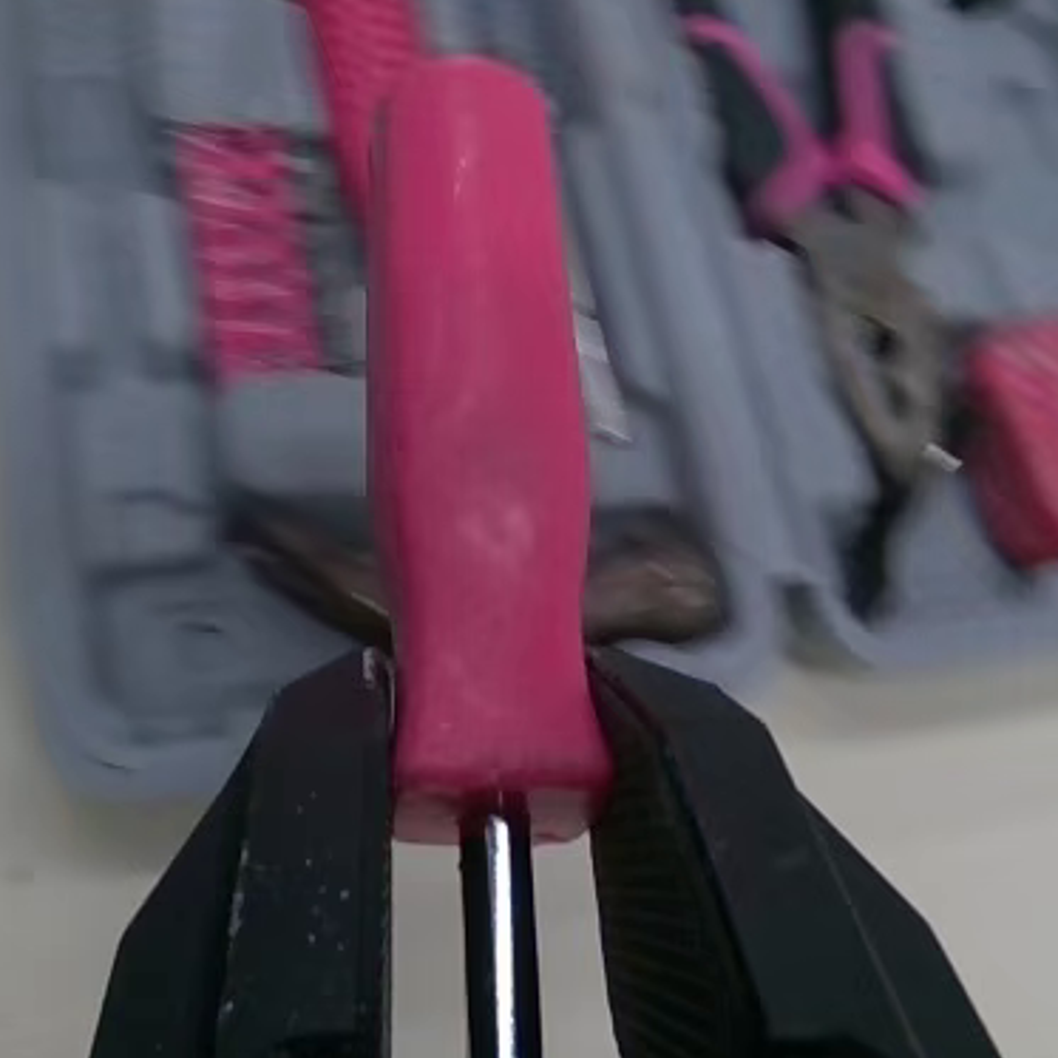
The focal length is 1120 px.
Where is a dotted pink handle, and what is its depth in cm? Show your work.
Location: (483, 494)
Endpoints: (372, 458), (587, 443)
Apparent size = √((587 − 372)² + (458 − 443)²) = 216 px
Physical size ≈ 2.0 cm
Distance = focal length × physical size ÷ apparent size = 1120 × 2.0 ÷ 216 = 10.4 cm
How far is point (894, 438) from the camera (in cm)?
20.2
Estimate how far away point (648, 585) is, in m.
0.18
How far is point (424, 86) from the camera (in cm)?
11.2
